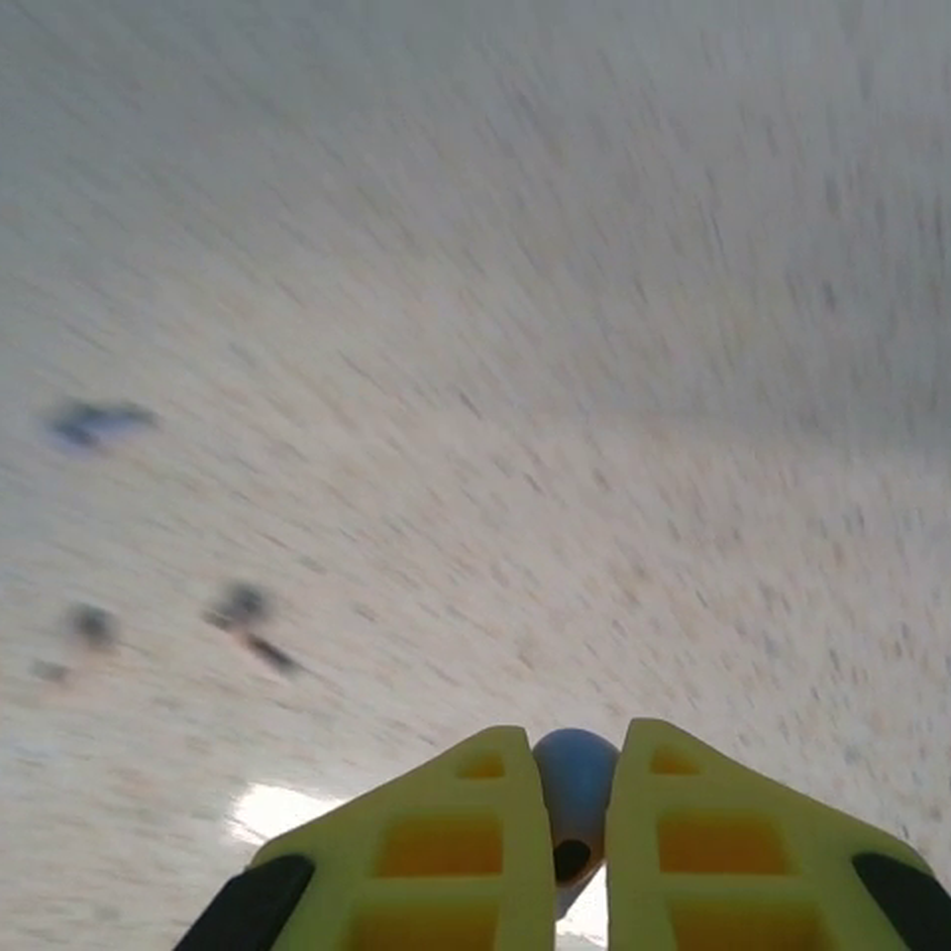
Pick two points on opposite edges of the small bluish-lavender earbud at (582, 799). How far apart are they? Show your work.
True size ≈ 1.6 cm
Edges: (572, 727), (594, 874)
Size in the image = sqrt((594 - 572)^2 + (874 - 727)^2) = 149 px
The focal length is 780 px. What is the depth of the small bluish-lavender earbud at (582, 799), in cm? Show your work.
Distance from the camera = focal length * true size / size in the image = 780 * 1.6 / 149 = 8.4 cm
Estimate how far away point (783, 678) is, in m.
0.23
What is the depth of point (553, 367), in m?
0.24
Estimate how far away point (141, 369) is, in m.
0.27
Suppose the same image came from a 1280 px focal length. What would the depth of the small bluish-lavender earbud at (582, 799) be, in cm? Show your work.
Distance from the camera = focal length * true size / size in the image = 1280 * 1.6 / 149 = 13.7 cm
